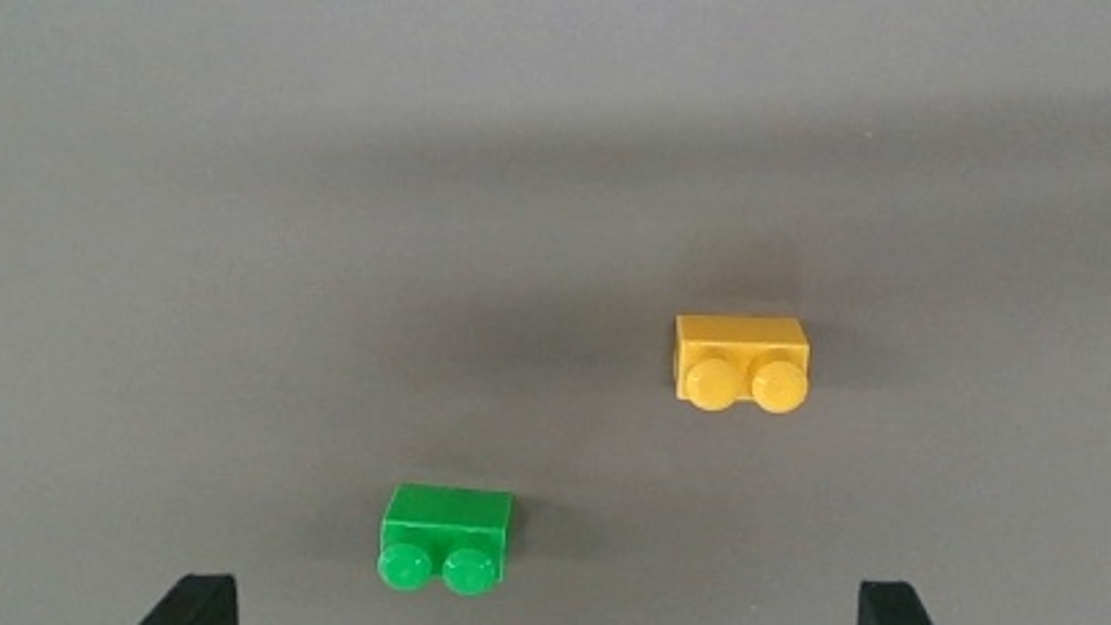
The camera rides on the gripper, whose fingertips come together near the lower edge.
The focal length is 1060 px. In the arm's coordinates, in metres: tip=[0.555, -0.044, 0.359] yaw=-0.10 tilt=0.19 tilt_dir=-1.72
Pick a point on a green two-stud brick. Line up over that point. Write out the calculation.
Green two-stud brick: pixel (444, 533)
Spot straight below the gripper: (603, 128)
Gap right in the image ≈ -0.085 m
Gap up in the image ≈ -0.198 m
Image right, in the arm's axes = (cos(yaw), sin(yaw)) = (cos(-0.10), sin(-0.10)) = (0.995, -0.100)
Image up, in the arm's axes = (-sin(yaw), cos(yaw)) = (0.100, 0.995)
Move = gap right * image right + gap up * image up = -0.085 * (0.995, -0.100) + (-0.198) * (0.100, 0.995) = (-0.104, -0.189) m
New position = tip + move = (0.555, -0.044) + (-0.104, -0.189) = (0.451, -0.233) m
Length of the move = sqrt((-0.104)^2 + (-0.189)^2) = 0.216 m
Lined up already (within 0.02 m)? 0.216 >= 0.02, so no
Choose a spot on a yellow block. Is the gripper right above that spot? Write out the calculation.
Yellow block: pixel (729, 360)
Spot straight below the gripper: (603, 128)
Gap right in the image ≈ 0.059 m
Gap up in the image ≈ -0.106 m
Image right, in the arm's axes = (cos(yaw), sin(yaw)) = (cos(-0.10), sin(-0.10)) = (0.995, -0.100)
Image up, in the arm's axes = (-sin(yaw), cos(yaw)) = (0.100, 0.995)
Move = gap right * image right + gap up * image up = 0.059 * (0.995, -0.100) + (-0.106) * (0.100, 0.995) = (0.048, -0.111) m
New position = tip + move = (0.555, -0.044) + (0.048, -0.111) = (0.603, -0.155) m
Length of the move = sqrt(0.048^2 + (-0.111)^2) = 0.121 m
Lined up (within 0.02 m)? 0.121 >= 0.02, so no
